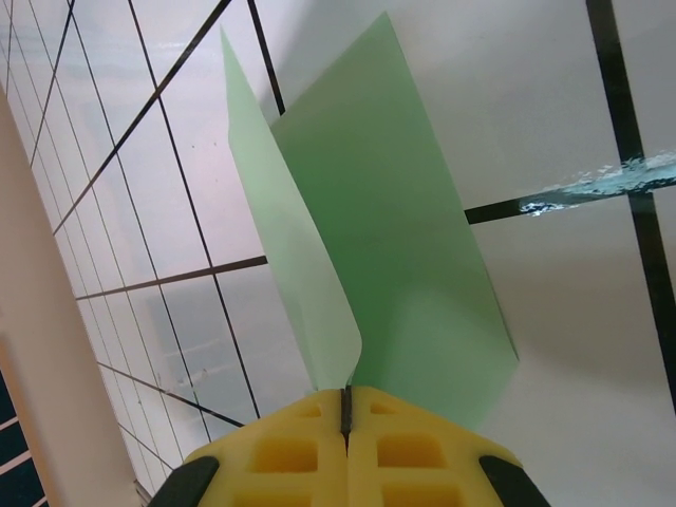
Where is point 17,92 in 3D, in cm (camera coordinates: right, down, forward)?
(-40.0, -20.7, 51.7)

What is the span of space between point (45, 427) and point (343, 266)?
0.675 m

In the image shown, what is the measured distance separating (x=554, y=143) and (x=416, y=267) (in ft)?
0.168

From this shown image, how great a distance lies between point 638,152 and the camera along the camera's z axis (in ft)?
0.256

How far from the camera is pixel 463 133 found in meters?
0.103

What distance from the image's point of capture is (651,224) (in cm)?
8.0

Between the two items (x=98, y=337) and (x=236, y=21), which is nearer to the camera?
(x=236, y=21)

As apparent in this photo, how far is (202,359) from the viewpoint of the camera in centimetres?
28.4

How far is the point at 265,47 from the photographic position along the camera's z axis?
14.8 centimetres

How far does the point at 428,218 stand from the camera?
4.61 inches

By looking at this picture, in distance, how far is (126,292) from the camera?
0.386 metres

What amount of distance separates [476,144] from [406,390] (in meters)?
0.085

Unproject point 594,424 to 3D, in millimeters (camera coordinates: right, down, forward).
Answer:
(61, 39, 98)

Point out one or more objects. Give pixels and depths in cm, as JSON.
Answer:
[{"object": "gridded counter", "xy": [592, 117], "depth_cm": 8.2}]

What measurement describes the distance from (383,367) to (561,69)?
0.343ft

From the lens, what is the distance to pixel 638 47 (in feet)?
0.243

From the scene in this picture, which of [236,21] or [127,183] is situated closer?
[236,21]

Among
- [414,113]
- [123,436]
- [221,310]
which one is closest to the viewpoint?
[414,113]
